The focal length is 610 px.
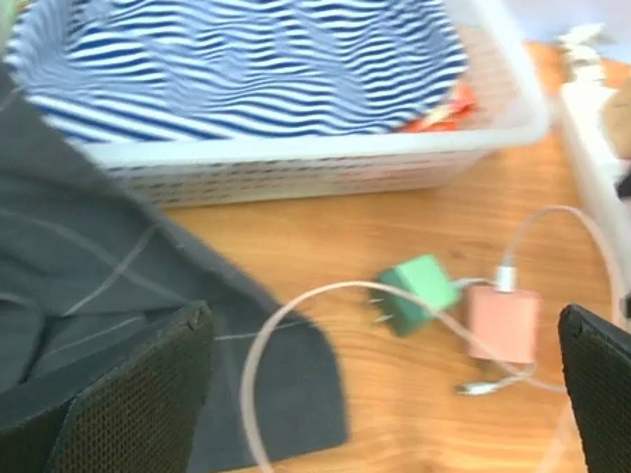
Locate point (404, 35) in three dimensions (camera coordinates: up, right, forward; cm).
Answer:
(16.3, 7.2, 48.6)

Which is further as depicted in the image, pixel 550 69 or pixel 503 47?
pixel 550 69

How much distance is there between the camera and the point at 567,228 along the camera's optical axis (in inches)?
18.85

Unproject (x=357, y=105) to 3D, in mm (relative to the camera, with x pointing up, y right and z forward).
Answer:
(92, 31, 427)

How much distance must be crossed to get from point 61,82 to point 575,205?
39.4 centimetres

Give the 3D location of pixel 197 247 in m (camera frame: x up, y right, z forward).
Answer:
(-0.006, -0.061, 0.331)

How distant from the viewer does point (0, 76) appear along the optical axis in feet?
0.869

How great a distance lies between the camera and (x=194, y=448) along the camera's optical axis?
1.088 ft

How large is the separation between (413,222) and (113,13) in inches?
10.26

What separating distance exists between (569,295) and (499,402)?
112mm

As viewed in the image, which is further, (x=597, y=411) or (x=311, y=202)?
(x=311, y=202)

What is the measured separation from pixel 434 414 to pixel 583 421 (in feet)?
0.849

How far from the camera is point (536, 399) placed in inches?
15.38

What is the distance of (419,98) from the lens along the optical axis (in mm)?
441

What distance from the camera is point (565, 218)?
0.485 metres

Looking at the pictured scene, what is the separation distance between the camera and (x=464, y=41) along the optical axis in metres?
0.453

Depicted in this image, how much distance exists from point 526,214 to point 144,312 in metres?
0.301

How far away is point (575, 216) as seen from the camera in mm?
488

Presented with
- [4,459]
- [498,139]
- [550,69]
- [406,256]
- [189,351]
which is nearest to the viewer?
[4,459]

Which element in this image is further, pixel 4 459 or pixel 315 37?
pixel 315 37

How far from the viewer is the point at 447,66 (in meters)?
0.445

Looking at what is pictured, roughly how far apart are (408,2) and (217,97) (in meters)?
0.198

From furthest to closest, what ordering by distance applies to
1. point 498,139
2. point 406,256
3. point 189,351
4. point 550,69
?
point 550,69
point 406,256
point 498,139
point 189,351
